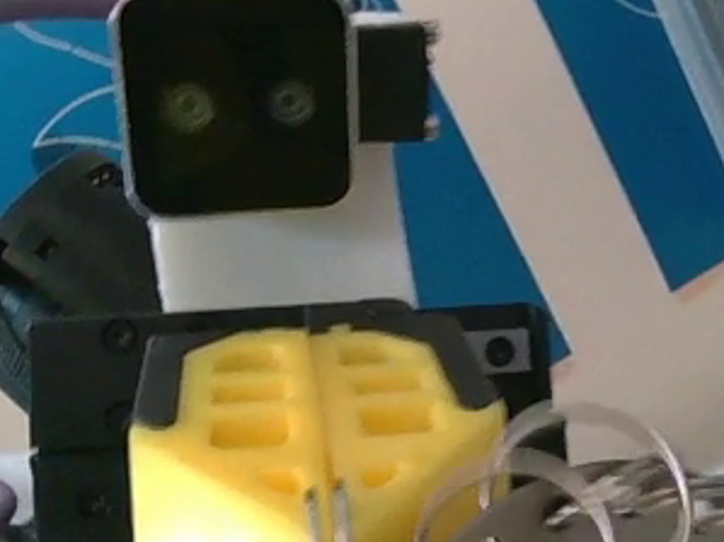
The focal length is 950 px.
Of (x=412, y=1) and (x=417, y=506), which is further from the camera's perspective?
(x=412, y=1)

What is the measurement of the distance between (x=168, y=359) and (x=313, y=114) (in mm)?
54

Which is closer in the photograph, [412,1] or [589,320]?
[412,1]

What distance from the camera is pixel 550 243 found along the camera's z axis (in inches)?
32.33

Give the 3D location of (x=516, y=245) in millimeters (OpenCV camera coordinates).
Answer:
(133, -22, 815)

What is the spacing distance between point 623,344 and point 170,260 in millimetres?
714

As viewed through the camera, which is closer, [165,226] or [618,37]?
[165,226]

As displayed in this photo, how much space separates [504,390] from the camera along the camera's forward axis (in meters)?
0.191

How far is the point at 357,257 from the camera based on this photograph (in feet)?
0.640

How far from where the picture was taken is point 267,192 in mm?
179

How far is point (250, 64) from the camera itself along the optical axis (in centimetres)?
16.9

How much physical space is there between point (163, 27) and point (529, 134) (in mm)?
671

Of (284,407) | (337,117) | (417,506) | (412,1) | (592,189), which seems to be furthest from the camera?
(592,189)

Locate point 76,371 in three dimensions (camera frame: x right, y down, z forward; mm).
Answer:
(-51, 18, 172)

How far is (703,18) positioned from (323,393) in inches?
30.02

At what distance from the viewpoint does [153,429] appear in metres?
0.124

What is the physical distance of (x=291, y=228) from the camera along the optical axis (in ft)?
0.623

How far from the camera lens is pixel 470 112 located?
0.794 metres

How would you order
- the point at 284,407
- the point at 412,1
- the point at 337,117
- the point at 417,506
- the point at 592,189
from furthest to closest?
1. the point at 592,189
2. the point at 412,1
3. the point at 337,117
4. the point at 284,407
5. the point at 417,506

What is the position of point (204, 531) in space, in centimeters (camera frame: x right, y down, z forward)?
(-1.8, 3.0, 11.1)

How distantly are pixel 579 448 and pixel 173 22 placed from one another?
753 mm

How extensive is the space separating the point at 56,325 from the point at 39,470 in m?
0.026

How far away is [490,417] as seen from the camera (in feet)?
0.414
